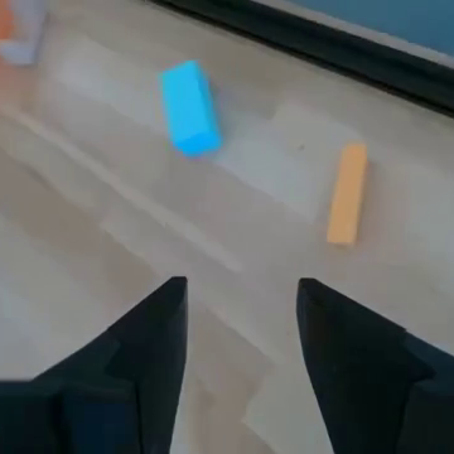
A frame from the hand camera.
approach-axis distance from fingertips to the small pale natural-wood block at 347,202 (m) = 0.145
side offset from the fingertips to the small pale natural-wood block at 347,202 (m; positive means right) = 0.078
